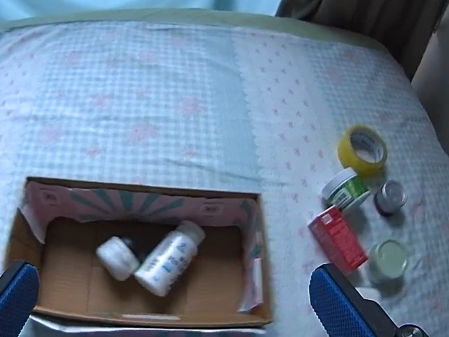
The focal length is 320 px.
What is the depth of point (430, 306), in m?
0.38
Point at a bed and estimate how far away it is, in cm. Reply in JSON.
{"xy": [123, 104], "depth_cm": 58.2}
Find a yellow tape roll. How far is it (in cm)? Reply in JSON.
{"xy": [362, 148], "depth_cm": 54.6}
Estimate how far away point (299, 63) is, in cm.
66.0
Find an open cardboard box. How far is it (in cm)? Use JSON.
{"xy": [260, 266], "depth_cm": 35.6}
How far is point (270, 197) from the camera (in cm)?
49.6
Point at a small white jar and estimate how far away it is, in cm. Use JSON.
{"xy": [117, 256], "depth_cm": 38.8}
